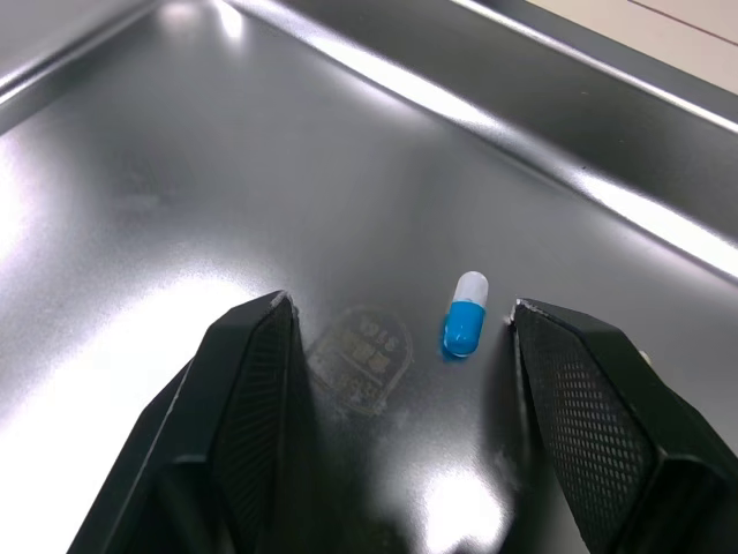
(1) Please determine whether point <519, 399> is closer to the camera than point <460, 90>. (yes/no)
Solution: yes
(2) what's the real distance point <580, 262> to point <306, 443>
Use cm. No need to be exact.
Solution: 8 cm
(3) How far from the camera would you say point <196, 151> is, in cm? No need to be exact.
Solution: 12 cm
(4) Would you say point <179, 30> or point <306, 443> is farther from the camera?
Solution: point <179, 30>
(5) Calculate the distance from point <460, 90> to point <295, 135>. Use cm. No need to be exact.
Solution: 5 cm
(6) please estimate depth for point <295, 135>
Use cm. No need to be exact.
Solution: 13 cm
